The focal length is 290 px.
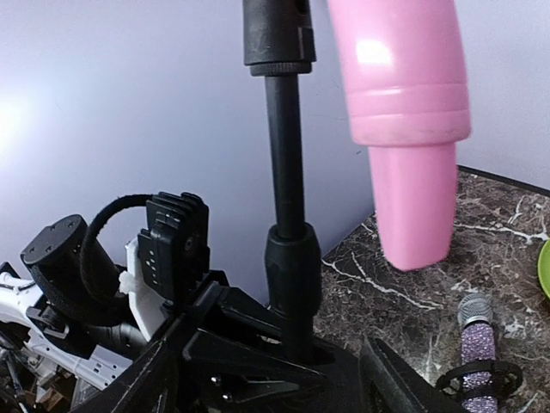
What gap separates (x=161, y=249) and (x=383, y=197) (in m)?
0.099

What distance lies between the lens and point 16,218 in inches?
17.61

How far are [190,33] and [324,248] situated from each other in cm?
54.3

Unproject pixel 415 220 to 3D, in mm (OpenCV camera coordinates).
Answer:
(35, 3, 63)

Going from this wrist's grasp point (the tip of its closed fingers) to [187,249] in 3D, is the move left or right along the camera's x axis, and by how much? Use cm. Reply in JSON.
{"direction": "left", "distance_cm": 3.9}

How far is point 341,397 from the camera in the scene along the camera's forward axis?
15.2 cm

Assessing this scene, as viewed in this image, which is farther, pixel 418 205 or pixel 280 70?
pixel 280 70

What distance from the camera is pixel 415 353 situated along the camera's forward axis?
336 millimetres

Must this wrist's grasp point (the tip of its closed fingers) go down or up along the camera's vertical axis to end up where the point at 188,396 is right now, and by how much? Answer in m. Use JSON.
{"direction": "down", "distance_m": 0.064}

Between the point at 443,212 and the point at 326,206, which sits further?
the point at 326,206

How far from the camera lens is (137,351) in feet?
0.597

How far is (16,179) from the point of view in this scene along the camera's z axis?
16.94 inches

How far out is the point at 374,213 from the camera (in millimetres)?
627

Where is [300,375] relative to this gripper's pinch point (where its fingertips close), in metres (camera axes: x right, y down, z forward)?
(0.017, 0.038, 0.046)

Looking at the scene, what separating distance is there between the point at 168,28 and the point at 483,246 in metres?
0.661

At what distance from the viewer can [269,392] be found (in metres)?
0.150

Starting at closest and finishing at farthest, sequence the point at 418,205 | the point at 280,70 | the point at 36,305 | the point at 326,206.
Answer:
the point at 418,205 < the point at 280,70 < the point at 36,305 < the point at 326,206

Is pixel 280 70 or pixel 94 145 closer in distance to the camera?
pixel 280 70

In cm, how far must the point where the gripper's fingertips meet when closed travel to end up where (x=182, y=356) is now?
7.4

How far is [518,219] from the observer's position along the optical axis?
1.192 ft

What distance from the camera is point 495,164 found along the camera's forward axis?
46.8 centimetres

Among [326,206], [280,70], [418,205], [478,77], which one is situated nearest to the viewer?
[418,205]

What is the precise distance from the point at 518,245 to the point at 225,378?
453 mm

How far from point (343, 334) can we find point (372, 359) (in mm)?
398

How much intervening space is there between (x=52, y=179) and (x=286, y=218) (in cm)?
54.5

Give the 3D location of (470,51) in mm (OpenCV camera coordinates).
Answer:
(335, -256, 357)

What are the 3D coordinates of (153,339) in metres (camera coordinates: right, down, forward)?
(-0.069, 0.080, 0.157)
